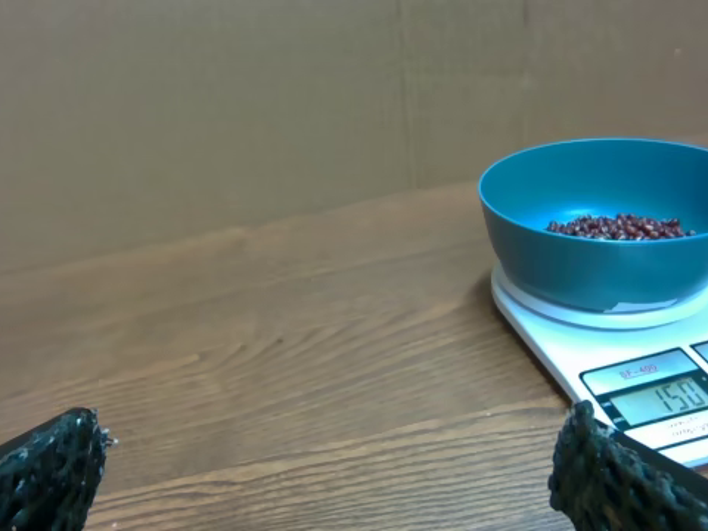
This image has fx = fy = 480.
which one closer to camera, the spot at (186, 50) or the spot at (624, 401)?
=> That would be the spot at (624, 401).
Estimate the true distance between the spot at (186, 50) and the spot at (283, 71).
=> ~10.6 cm
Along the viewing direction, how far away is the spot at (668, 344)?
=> 30.0 cm, roughly.
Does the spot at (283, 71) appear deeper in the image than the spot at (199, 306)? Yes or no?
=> Yes.
